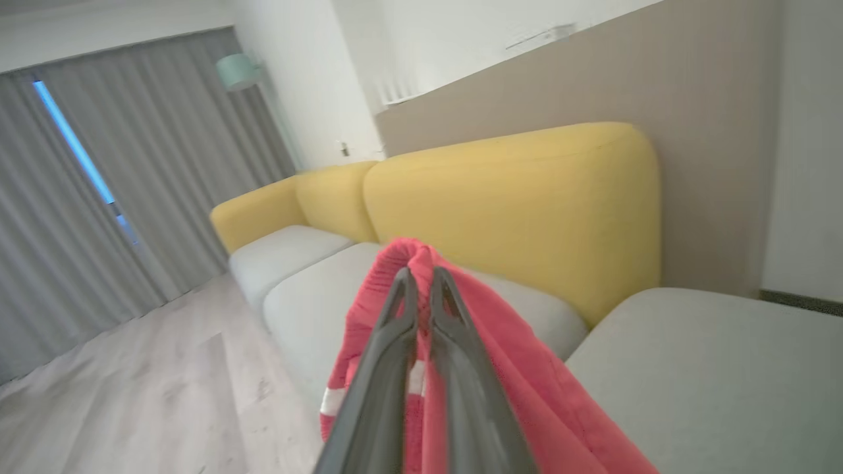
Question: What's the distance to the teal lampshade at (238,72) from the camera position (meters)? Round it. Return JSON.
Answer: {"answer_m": 2.49}

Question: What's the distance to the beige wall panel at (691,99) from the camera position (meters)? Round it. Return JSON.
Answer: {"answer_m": 0.68}

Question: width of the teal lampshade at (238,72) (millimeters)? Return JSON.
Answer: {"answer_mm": 312}

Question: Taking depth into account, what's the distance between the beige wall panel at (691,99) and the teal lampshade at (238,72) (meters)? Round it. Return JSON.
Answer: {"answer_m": 2.94}

